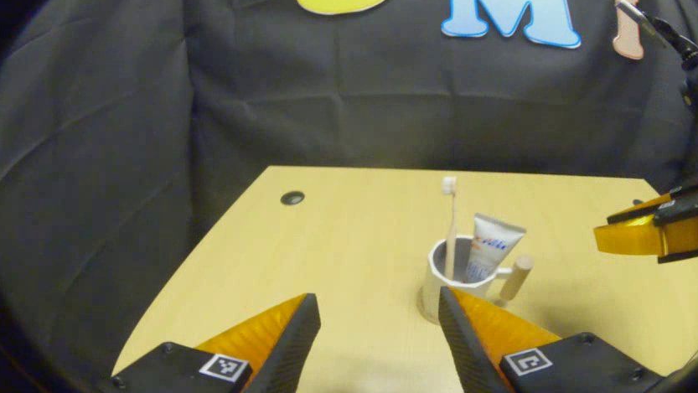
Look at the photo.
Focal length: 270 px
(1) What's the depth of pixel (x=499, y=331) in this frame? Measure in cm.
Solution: 8.7 cm.
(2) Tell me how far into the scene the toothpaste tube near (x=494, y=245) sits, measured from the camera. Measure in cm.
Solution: 21.7 cm from the camera.
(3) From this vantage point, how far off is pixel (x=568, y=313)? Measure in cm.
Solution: It's about 25.7 cm away.
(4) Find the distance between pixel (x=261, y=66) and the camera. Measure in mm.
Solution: 727 mm, roughly.
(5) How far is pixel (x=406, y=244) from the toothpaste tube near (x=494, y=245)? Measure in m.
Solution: I'd say 0.242 m.
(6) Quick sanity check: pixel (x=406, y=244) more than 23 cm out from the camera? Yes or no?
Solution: Yes.
